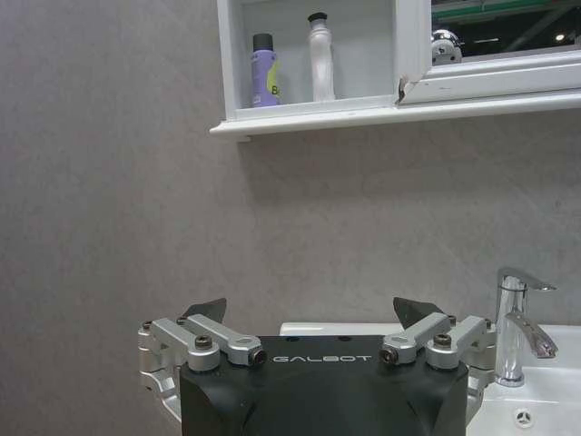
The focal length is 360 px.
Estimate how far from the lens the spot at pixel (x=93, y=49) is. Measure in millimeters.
724 mm or so.

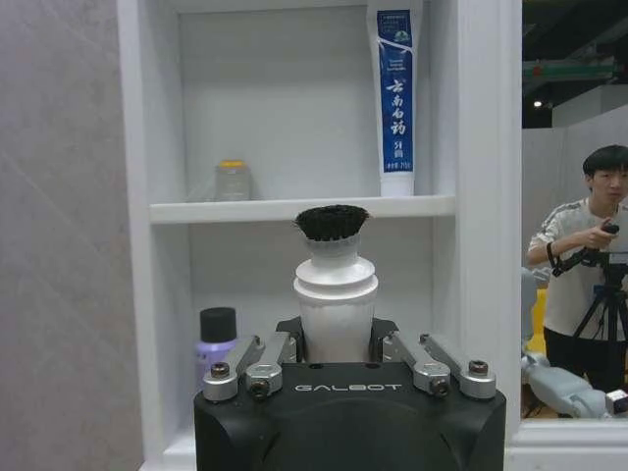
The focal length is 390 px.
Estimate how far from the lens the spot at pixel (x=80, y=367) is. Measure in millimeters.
450 mm or so.

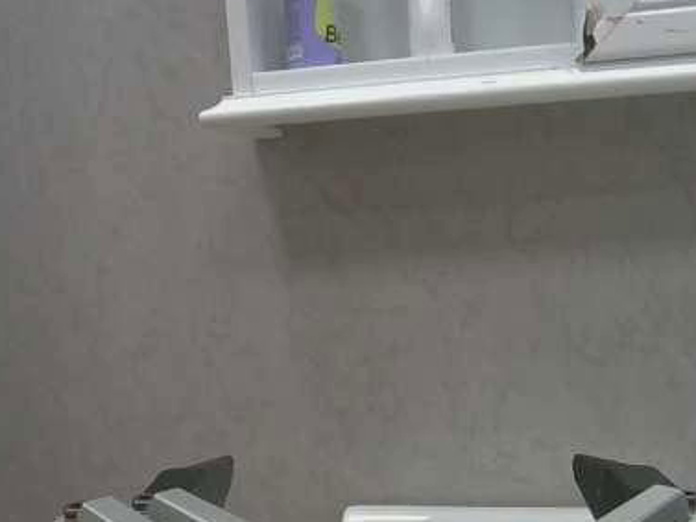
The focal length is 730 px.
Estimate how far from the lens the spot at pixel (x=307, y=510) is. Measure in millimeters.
723 mm or so.

